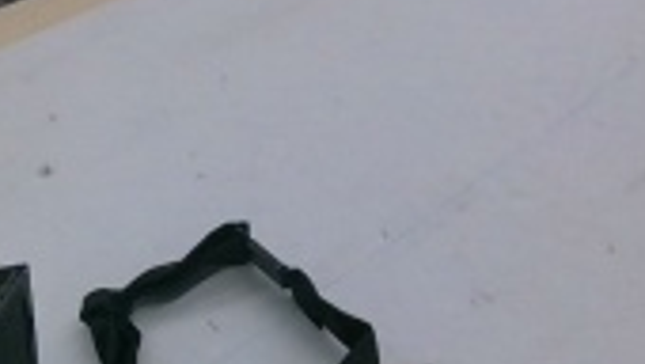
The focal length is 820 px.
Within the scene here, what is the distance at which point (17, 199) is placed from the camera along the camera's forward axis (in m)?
0.285

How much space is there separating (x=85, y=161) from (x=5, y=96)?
2.43 inches

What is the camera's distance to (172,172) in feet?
0.968

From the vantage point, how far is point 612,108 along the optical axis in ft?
1.055

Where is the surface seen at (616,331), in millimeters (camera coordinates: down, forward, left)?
(43, 237, -84)

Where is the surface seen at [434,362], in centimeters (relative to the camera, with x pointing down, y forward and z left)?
(5.1, 22.9, -3.1)

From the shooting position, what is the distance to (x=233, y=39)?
36.5cm

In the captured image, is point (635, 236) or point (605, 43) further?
point (605, 43)

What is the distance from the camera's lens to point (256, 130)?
31.4 cm

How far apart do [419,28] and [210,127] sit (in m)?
0.109

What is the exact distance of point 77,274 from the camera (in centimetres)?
25.7

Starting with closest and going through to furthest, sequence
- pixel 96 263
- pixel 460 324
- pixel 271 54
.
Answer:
pixel 460 324 < pixel 96 263 < pixel 271 54

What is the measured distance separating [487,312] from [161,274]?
0.322ft

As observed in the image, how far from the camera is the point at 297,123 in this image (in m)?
0.317

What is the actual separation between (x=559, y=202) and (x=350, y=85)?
99 mm

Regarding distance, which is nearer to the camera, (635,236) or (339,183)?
(635,236)

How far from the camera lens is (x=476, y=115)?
31.9 cm

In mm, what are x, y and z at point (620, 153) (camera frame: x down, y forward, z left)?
(-9, 300, -105)

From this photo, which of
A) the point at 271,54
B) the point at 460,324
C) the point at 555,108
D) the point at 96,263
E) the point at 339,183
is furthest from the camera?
the point at 271,54

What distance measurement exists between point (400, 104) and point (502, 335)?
0.387 ft

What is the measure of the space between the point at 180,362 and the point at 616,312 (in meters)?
0.128

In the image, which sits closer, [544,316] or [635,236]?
[544,316]

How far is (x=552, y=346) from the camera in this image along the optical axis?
0.233 metres
